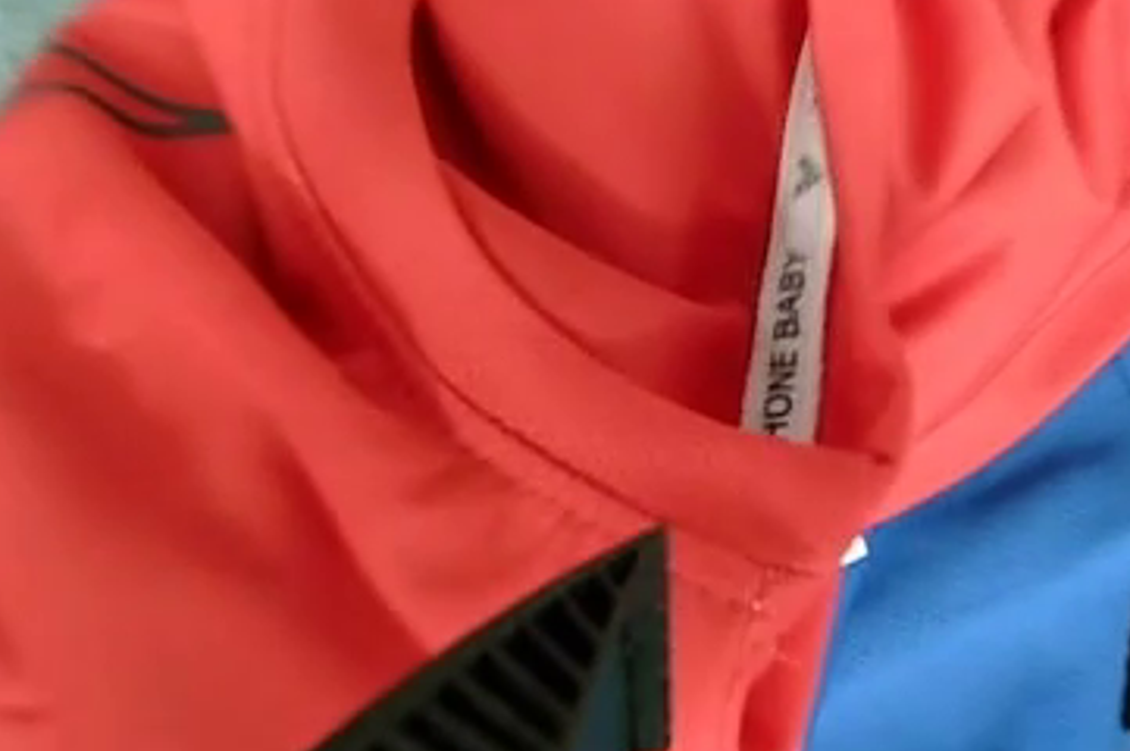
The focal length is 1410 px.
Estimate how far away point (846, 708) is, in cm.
19.6
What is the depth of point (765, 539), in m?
0.147
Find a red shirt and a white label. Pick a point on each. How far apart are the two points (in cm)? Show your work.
Red shirt: pixel (333, 298), depth ~ 16.3 cm
White label: pixel (784, 377), depth ~ 16.6 cm
Gap in the image plane ~ 5.3 cm
Depth gap = 16.6 - 16.3 = 0.3 cm
Total distance = sqrt(gap in the image plane**2 + depth gap**2) = sqrt(5.3**2 + 0.3**2) = 5.3 cm
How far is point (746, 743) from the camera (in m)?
0.152
